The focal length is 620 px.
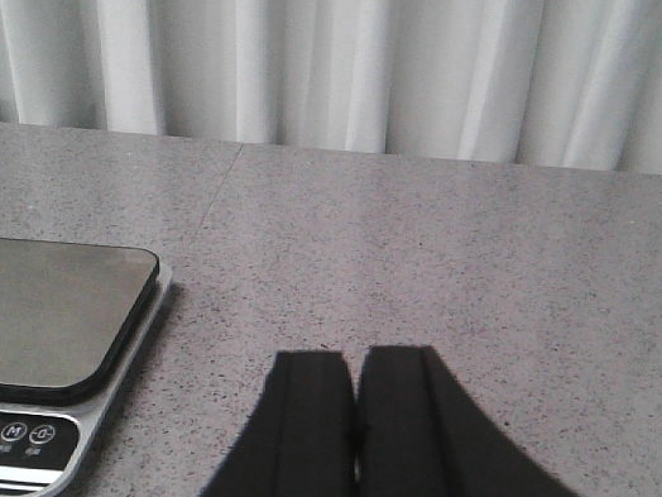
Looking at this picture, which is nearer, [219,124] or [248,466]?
[248,466]

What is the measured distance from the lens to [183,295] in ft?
1.54

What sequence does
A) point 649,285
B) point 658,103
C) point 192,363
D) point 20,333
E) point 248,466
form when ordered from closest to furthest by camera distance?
point 248,466, point 20,333, point 192,363, point 649,285, point 658,103

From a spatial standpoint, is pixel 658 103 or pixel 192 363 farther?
pixel 658 103

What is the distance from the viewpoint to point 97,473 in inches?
13.04

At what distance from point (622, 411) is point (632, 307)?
0.12 m

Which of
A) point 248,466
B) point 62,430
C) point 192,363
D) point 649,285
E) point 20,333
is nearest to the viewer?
point 248,466

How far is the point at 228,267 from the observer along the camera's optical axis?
0.50 meters

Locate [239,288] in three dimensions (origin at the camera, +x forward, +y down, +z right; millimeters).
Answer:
(481, 31, -70)

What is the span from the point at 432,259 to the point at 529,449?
0.20 meters

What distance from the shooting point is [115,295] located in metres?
0.40

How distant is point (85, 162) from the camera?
2.170 feet

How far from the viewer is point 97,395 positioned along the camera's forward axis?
1.142ft

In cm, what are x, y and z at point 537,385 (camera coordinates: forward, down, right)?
(40.8, 8.8, 13.4)

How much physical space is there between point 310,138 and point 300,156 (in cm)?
6.2

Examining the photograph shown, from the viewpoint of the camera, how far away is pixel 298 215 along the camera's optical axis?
1.927 ft

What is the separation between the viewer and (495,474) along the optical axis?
76mm

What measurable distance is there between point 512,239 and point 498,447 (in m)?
0.51

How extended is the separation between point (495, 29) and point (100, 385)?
53.8 centimetres

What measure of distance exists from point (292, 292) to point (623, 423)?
240 mm

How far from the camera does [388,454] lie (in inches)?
3.35

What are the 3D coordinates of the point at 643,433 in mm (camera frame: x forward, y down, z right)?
(377, 110, 187)
